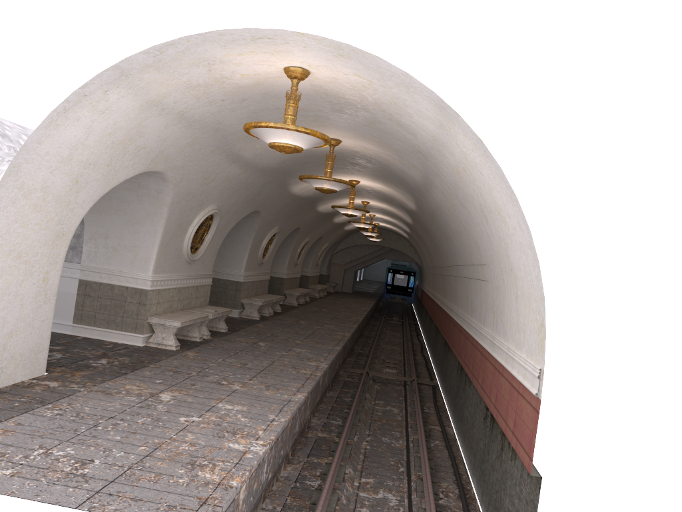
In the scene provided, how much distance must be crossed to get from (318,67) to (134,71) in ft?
6.29

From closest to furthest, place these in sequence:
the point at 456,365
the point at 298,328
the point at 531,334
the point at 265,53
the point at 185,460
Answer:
the point at 185,460 → the point at 531,334 → the point at 265,53 → the point at 456,365 → the point at 298,328

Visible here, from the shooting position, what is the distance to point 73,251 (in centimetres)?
1029

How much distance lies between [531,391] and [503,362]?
160cm

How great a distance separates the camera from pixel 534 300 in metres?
5.68

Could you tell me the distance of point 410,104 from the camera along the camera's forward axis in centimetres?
635

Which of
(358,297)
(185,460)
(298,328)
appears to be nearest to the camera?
(185,460)

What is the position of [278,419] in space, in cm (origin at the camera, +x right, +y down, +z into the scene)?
(-74, 191, 692)

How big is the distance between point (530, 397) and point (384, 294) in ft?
114

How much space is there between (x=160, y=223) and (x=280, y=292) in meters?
12.3

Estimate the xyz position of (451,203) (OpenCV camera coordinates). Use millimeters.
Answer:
(1765, -848, 9455)

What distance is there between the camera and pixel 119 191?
31.8ft

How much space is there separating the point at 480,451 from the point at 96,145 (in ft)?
21.4

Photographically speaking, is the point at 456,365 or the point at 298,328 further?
the point at 298,328

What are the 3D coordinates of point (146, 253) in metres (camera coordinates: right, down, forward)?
(-3.35, -0.04, 10.15)

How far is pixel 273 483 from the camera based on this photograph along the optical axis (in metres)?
7.49

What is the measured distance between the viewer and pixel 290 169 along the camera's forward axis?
501 inches

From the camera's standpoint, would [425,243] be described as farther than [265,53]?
Yes

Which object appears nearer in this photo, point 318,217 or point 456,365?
point 456,365

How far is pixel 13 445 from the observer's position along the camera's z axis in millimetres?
5001

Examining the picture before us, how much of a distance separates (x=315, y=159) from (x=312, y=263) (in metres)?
16.2

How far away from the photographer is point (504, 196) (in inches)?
227

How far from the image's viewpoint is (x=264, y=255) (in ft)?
59.1
